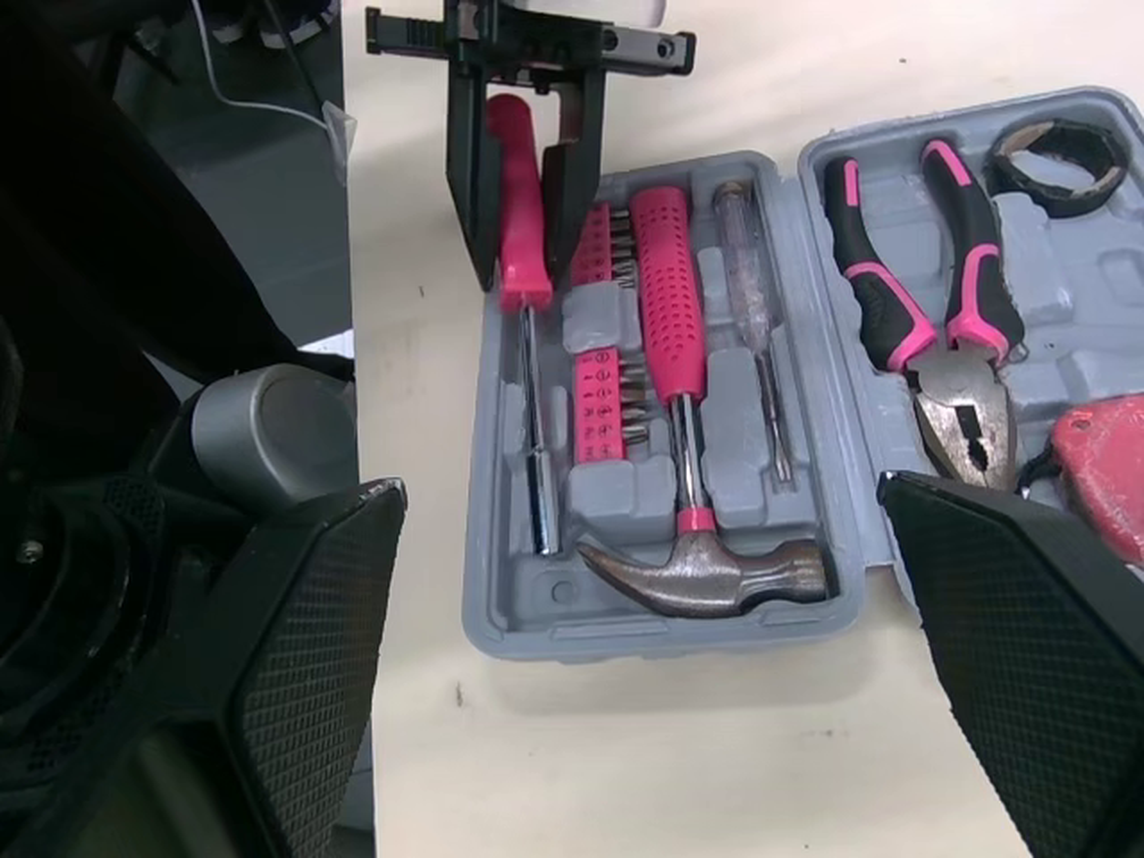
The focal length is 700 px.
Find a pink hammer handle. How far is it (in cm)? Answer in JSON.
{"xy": [526, 285], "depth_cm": 24.8}
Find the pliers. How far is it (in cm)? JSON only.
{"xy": [962, 410], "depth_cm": 22.2}
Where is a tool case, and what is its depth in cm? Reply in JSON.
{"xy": [1075, 272], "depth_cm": 25.4}
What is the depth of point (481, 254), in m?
0.249
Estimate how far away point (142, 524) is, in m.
0.306
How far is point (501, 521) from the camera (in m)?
0.239
